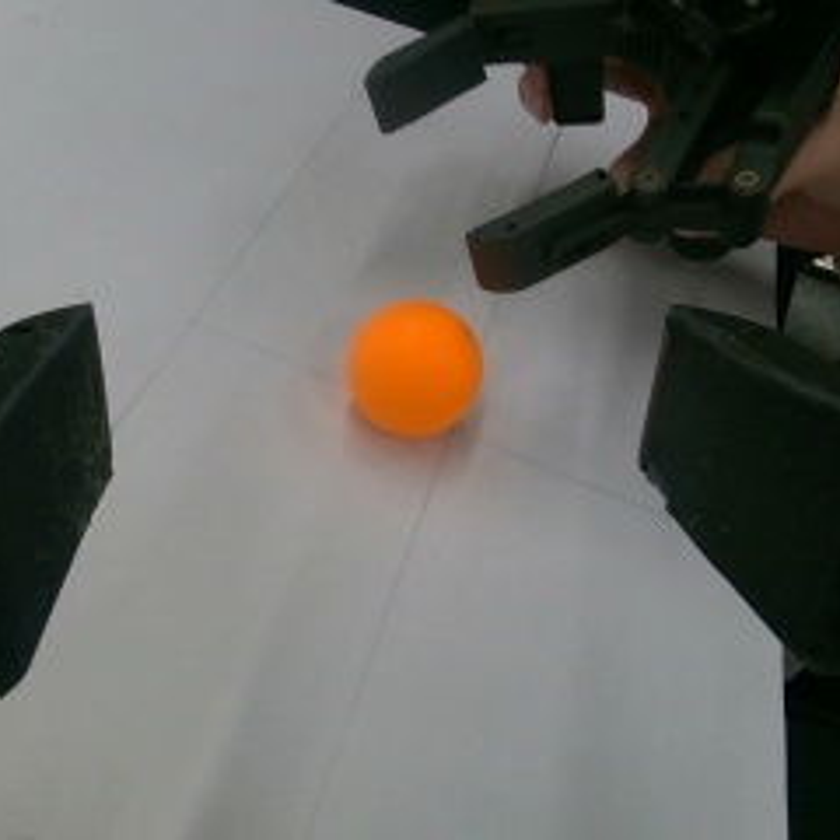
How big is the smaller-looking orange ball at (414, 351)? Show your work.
Real span ≈ 3.8 cm
Endpoints: (414, 302), (414, 435)
Span in pixels = 435 - 302 = 133 px
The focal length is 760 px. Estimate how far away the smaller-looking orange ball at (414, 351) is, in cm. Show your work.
Depth = focal length · real span / span in pixels = 760 · 3.8 / 133 = 21.7 cm
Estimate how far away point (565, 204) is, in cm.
20.0
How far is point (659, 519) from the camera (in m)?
0.235
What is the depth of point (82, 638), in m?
0.183
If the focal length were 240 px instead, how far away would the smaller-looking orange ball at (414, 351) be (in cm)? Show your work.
Depth = focal length · real span / span in pixels = 240 · 3.8 / 133 = 6.9 cm
